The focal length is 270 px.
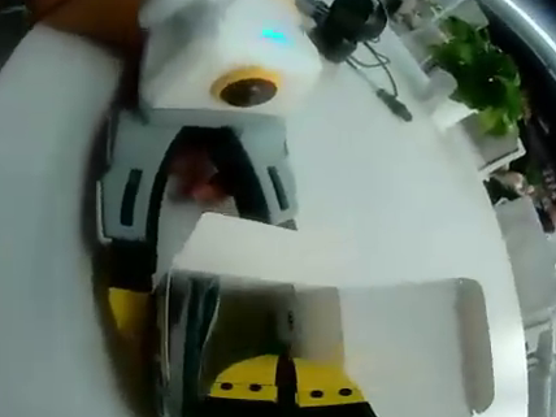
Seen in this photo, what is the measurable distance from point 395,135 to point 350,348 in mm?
413

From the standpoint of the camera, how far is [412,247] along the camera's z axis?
0.317m

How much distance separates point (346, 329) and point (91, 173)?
6.94 inches

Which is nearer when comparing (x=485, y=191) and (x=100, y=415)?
(x=100, y=415)

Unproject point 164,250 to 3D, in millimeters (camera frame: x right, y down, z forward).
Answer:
(-71, 25, 159)

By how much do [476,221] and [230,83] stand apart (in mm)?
684

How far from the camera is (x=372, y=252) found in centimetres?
26.6

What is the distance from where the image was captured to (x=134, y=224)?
0.114 m

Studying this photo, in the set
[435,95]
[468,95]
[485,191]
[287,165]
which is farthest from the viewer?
[485,191]

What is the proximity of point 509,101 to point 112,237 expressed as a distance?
778mm

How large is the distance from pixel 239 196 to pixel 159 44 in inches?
3.88

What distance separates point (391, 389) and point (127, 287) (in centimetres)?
13.0

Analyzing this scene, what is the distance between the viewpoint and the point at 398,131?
0.451m

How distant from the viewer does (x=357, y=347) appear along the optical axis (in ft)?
0.354

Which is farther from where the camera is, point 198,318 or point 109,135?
point 109,135

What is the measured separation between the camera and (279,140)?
0.527 ft

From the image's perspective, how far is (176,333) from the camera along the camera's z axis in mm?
82

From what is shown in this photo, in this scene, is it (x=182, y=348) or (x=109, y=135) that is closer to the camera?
(x=182, y=348)

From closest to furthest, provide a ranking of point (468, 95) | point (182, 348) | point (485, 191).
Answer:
point (182, 348), point (468, 95), point (485, 191)

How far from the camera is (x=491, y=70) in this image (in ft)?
1.462

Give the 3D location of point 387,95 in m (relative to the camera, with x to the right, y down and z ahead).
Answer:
(0.207, -0.222, 0.470)

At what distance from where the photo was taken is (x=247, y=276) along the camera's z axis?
0.328ft

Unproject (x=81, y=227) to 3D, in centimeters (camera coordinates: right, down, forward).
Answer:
(-11.9, 1.0, 13.4)
